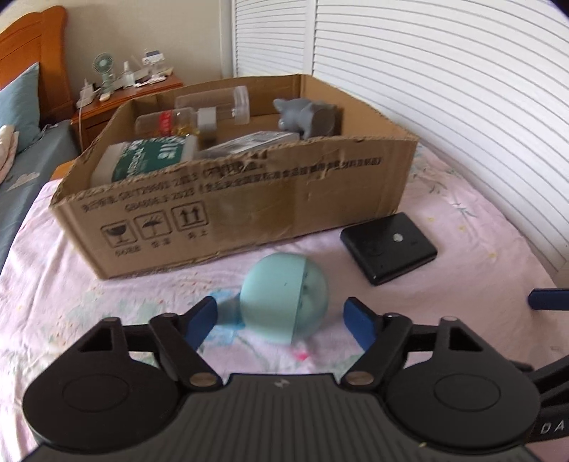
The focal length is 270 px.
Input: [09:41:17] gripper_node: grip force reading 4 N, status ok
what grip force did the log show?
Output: the log showed a grip force of 4 N.
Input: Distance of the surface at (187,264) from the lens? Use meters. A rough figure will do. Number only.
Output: 0.18
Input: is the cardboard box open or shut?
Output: it's open at the top.
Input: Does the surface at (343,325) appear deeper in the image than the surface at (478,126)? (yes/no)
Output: No
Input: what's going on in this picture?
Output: a gripper's two dark fingertips are on either side of a round teal object over a pink floral sheet, with a cardboard box of odds and ends behind it.
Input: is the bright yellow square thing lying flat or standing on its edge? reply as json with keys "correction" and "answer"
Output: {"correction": "the square thing is black, not bright yellow", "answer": "lying flat"}
